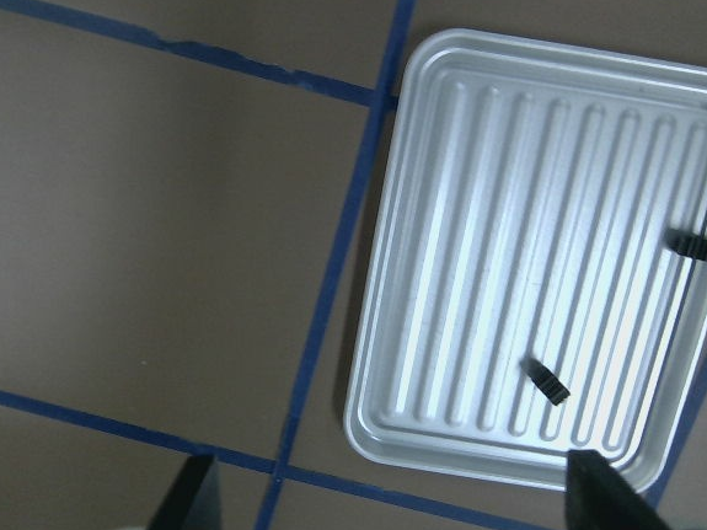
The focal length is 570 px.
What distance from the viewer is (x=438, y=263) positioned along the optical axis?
0.336 m

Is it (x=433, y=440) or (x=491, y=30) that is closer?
(x=491, y=30)

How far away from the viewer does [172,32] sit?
0.312 metres

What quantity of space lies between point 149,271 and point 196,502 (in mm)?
239

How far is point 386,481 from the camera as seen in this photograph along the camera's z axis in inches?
14.64

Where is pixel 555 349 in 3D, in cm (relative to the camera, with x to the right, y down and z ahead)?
(12.2, 5.1, 34.7)

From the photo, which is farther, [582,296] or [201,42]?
[582,296]

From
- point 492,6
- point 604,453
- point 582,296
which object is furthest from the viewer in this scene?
point 604,453

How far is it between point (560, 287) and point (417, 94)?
14.0 centimetres

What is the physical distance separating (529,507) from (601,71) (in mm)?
270

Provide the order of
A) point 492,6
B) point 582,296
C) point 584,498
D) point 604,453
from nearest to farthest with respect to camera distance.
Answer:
point 584,498 → point 492,6 → point 582,296 → point 604,453

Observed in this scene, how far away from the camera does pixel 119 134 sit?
12.76 inches

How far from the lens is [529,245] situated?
0.333 meters

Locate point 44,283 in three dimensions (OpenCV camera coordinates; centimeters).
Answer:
(-18.7, 1.1, 34.4)

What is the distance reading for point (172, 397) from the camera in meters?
0.358

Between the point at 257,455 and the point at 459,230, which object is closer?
the point at 459,230

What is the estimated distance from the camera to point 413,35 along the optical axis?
1.023ft

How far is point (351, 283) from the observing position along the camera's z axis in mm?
341

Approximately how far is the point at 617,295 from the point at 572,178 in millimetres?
76

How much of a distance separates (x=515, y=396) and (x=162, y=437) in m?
0.224

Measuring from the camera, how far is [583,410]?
0.358m

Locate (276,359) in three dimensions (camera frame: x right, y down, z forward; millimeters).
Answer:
(-48, 58, 352)

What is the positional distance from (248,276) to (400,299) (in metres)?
0.091
